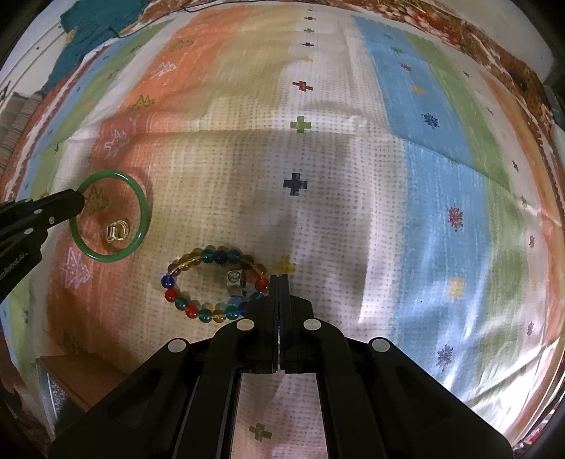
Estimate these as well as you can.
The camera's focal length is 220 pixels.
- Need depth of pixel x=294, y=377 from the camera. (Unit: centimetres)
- 11 centimetres
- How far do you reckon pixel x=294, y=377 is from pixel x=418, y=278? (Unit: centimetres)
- 11 centimetres
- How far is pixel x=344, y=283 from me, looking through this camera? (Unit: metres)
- 0.13 metres
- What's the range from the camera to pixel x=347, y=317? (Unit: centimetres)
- 12 centimetres
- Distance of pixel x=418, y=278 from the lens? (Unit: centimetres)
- 13 centimetres
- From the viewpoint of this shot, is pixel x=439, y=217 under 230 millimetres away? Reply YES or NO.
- YES
